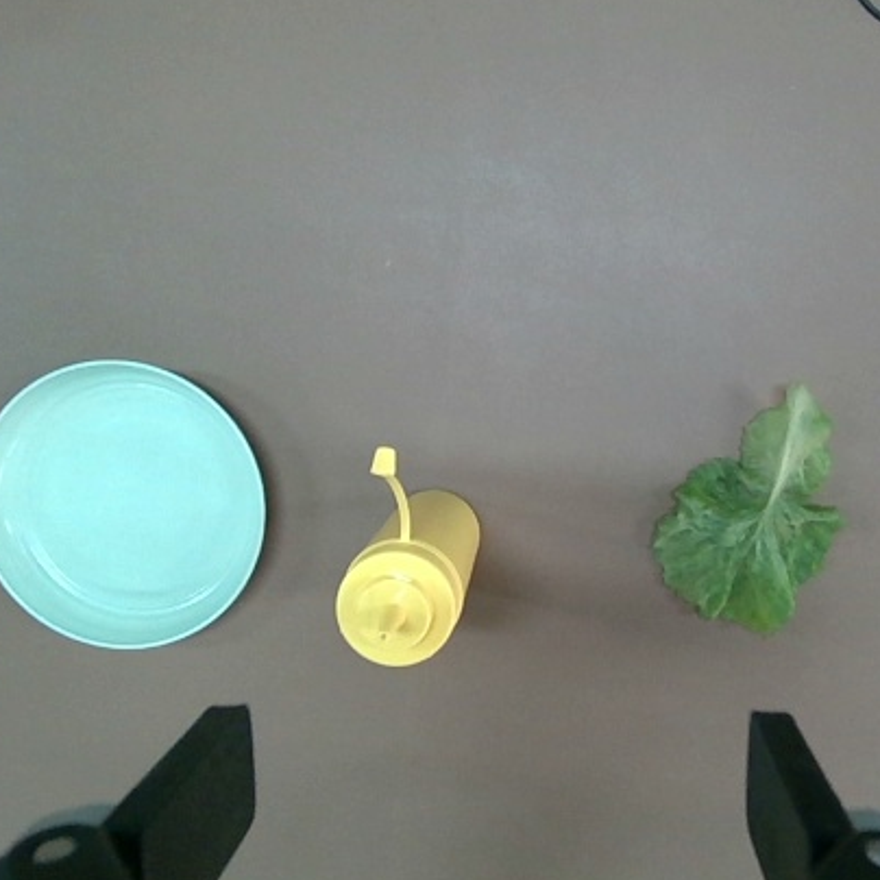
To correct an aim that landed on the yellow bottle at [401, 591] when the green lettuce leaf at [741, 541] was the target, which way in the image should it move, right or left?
Right.
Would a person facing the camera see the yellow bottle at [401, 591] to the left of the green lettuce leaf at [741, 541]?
No.
